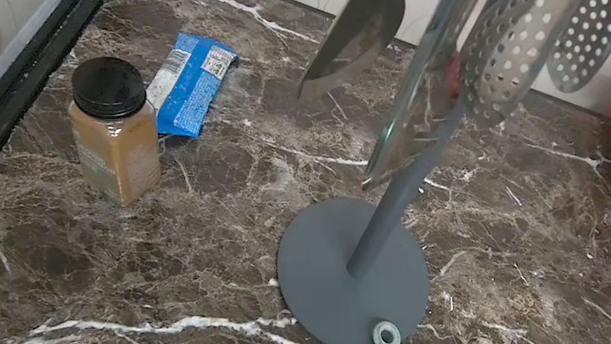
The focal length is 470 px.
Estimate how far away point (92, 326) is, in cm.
32.4
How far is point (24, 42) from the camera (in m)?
0.478
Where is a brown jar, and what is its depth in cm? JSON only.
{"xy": [111, 111], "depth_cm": 30.4}
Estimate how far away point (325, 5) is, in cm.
63.0
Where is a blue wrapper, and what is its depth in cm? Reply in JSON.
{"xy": [180, 91], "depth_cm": 43.8}
